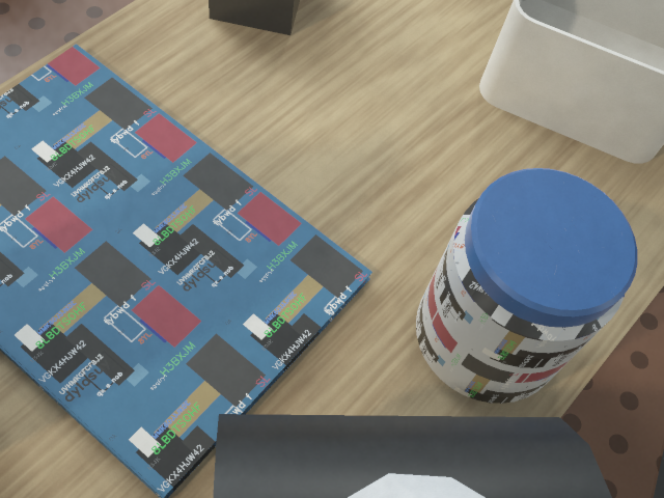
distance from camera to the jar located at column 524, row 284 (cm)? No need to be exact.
It's 33 centimetres away.
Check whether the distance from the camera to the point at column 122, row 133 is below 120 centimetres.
Yes.
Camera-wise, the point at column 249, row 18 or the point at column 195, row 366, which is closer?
the point at column 195, row 366
